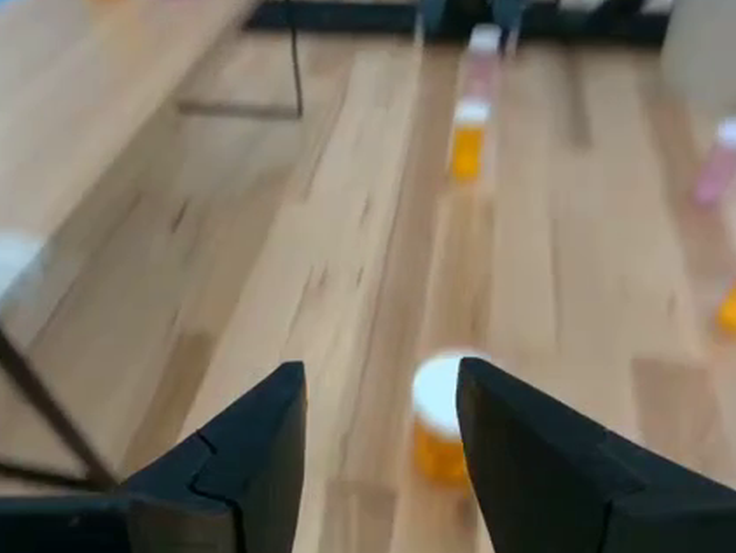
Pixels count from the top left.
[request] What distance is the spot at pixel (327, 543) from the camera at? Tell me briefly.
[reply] The estimated depth of the spot at pixel (327, 543) from the camera is 28.7 cm.
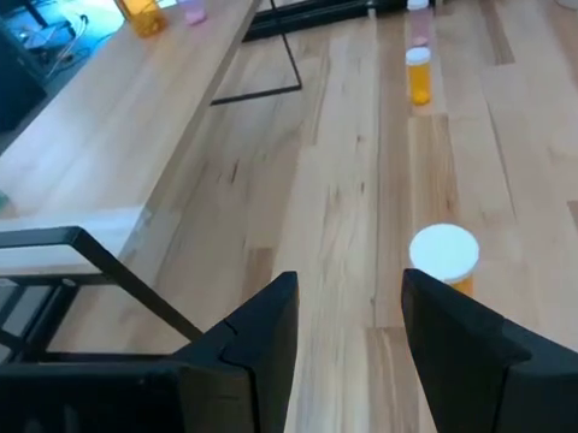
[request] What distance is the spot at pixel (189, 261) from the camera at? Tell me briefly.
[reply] The estimated depth of the spot at pixel (189, 261) from the camera is 41.7 cm.
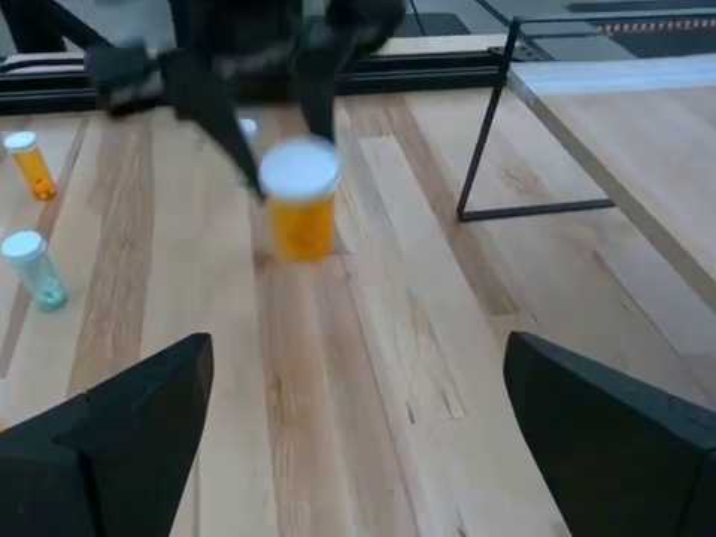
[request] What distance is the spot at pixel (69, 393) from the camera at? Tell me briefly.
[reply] The estimated depth of the spot at pixel (69, 393) from the camera is 31.0 cm.
